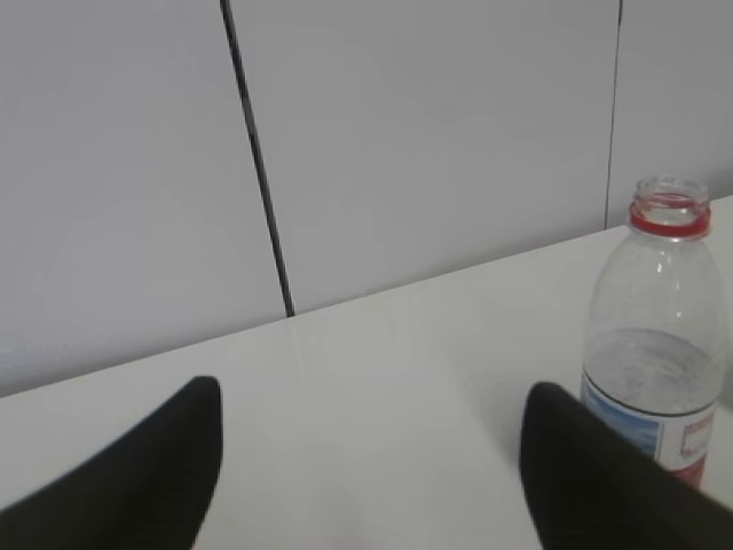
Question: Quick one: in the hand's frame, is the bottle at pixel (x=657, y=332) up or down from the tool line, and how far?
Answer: Down 0.052m

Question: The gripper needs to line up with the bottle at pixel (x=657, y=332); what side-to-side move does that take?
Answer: Right 0.131m

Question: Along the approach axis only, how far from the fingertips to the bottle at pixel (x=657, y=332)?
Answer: 0.135m

